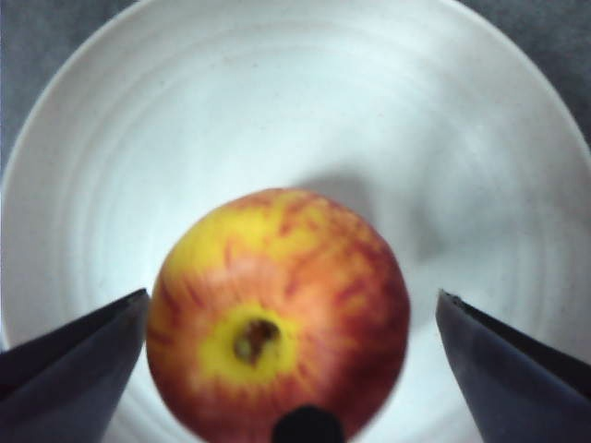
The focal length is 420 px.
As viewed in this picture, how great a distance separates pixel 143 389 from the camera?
0.168 m

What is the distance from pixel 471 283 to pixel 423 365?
0.035m

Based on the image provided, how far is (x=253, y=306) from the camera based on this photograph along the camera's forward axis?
0.095 m

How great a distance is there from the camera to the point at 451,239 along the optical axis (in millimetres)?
151

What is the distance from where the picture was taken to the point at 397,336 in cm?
9.9

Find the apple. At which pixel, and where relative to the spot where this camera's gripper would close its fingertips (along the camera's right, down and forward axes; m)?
[278, 354], offset (-0.006, 0.005, -0.037)

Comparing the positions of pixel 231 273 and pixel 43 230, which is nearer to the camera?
pixel 231 273

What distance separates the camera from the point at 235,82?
0.156 meters

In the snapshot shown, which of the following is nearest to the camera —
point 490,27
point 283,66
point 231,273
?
point 231,273

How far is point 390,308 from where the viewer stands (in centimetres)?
9.8

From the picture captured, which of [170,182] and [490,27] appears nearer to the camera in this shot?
[490,27]

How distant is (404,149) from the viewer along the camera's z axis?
0.151m

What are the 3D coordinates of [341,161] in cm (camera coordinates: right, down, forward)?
(1.4, -2.2, 15.4)

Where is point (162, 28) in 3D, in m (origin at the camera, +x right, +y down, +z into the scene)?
(-0.052, -0.071, 0.154)

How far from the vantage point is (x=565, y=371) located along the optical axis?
0.288 ft

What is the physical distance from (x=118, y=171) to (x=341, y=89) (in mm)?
91

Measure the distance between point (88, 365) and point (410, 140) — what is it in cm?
12.1
